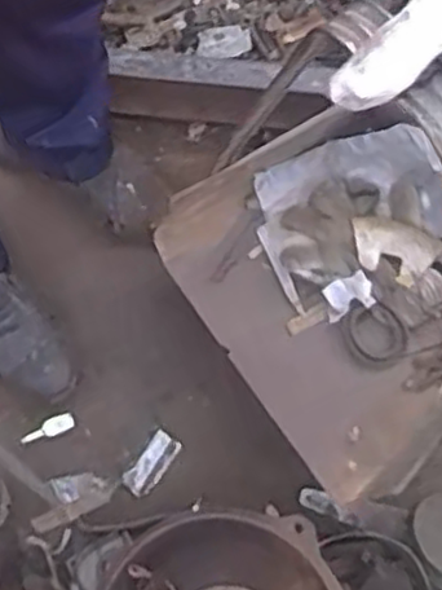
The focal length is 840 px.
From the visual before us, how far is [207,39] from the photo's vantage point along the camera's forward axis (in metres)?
1.12

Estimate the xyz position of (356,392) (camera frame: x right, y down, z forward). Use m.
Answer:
(0.141, 0.098, 0.913)

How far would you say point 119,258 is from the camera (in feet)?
3.50

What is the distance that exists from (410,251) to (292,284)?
0.437 feet

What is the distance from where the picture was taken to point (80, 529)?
99.1 cm

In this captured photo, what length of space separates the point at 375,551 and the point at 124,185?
1.648 ft

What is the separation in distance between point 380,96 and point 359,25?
0.05 m

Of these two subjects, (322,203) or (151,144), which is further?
(151,144)

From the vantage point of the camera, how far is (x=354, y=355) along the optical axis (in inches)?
36.34

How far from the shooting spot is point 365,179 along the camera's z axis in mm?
950

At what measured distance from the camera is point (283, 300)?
0.95 m

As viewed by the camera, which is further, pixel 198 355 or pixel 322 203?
pixel 198 355

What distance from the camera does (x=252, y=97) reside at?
1.04 metres

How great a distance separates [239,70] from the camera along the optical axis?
1.03 metres

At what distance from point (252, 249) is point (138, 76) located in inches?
10.84

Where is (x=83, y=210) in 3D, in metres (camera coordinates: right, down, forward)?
(-0.178, -0.110, 1.077)

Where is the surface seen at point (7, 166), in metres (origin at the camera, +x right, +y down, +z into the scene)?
(-0.277, -0.166, 1.067)

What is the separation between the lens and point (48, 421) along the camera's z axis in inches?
40.25

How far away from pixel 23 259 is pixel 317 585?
50.0 cm

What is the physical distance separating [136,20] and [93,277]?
1.181 feet

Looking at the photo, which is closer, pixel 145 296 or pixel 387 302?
pixel 387 302
